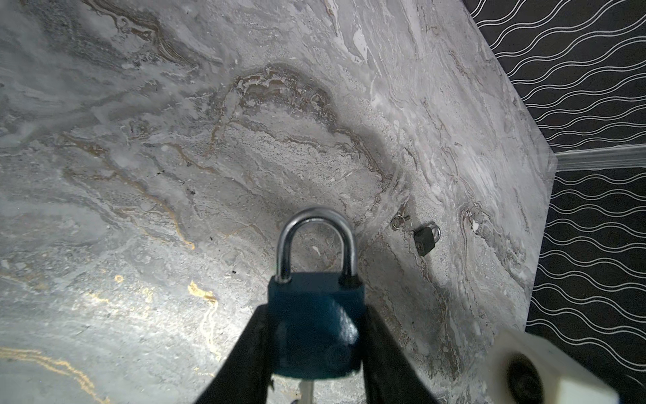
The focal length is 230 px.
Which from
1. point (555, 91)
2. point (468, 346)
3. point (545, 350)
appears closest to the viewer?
point (545, 350)

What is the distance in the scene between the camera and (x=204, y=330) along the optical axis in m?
0.204

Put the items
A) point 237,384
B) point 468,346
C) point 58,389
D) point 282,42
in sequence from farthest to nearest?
point 468,346, point 282,42, point 58,389, point 237,384

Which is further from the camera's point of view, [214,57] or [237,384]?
[214,57]

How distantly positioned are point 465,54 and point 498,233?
1.071 feet

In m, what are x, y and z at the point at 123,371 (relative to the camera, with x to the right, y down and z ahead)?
(-0.152, 0.135, 0.178)

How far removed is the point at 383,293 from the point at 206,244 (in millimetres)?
234

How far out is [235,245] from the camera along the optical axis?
0.217m

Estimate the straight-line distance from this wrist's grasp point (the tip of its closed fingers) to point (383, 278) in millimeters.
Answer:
240

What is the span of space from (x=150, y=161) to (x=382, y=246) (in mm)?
273

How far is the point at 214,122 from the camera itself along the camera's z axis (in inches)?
8.19

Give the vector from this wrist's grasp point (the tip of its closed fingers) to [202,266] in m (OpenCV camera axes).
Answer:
(-0.102, 0.014, 0.109)

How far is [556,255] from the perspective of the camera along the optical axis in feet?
1.849

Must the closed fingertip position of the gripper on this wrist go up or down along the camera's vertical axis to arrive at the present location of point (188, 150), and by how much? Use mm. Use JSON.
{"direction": "up", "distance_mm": 82}

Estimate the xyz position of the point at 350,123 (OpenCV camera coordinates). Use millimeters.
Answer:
(42, -77, 281)

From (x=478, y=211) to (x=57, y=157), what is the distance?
1.810 feet

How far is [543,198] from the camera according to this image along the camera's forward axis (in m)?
0.564

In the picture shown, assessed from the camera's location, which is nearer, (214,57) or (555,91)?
(214,57)

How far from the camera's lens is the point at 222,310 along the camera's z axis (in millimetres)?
212

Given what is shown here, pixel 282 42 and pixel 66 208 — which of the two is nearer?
pixel 66 208

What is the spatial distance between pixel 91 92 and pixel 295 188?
0.581 feet

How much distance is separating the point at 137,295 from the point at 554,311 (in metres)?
0.790

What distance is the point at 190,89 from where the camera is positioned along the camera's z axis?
199mm

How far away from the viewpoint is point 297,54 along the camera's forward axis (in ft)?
0.809

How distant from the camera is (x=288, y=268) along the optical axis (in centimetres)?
8.8

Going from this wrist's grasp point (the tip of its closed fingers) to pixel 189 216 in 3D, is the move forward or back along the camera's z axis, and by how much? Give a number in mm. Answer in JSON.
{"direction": "forward", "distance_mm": 104}

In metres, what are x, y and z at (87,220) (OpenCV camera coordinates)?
(-0.170, 0.022, 0.168)
